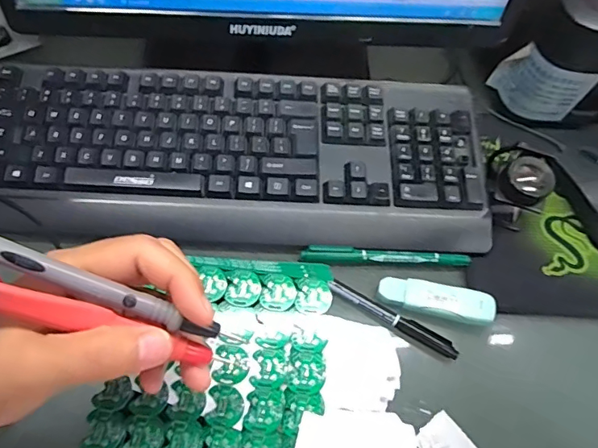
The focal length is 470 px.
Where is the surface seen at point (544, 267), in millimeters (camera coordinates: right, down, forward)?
(208, 38, 428)

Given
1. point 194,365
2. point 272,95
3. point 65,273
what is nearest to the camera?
point 65,273

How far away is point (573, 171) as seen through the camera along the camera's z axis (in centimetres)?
45.6

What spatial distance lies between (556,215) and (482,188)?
0.086 meters

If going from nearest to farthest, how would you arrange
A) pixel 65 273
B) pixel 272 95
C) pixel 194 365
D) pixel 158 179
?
pixel 65 273
pixel 194 365
pixel 158 179
pixel 272 95

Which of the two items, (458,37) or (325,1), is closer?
(325,1)

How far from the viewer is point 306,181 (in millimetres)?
399

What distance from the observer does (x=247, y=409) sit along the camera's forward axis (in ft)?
0.804

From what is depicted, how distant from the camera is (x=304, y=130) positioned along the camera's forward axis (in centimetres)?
41.9

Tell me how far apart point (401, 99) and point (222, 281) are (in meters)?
0.260

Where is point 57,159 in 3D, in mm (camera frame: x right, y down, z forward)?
(-200, -53, 378)

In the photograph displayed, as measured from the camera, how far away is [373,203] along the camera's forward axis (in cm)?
40.6

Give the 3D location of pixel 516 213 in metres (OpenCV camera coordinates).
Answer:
(0.193, -0.009, 0.448)

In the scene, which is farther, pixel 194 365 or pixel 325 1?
pixel 325 1

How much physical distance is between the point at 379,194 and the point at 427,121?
0.088 metres

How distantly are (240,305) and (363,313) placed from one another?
13.7cm

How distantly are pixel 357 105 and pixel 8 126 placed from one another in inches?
11.94

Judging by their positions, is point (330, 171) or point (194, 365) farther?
point (330, 171)

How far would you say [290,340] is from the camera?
10.39 inches

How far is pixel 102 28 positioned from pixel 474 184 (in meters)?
0.365

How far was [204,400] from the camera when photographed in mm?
245

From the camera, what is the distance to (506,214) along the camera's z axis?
450 mm

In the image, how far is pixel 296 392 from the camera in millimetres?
250
